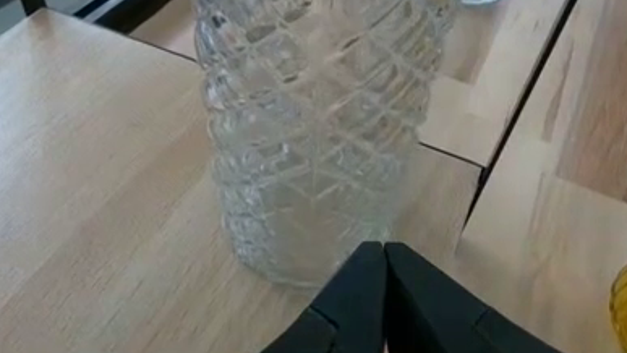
the point at (462, 222) camera distance: 17 cm
the point at (506, 211) distance to camera: 23 cm
farthest of the point at (10, 141) and the point at (462, 313): the point at (10, 141)
line length the point at (462, 222) to the point at (507, 331): 11 cm
farther from viewpoint the point at (548, 133) vs the point at (559, 310): the point at (548, 133)
Euclidean the point at (559, 310)–the point at (506, 211): 5 cm
the point at (507, 331) distance from viewpoint: 7 cm
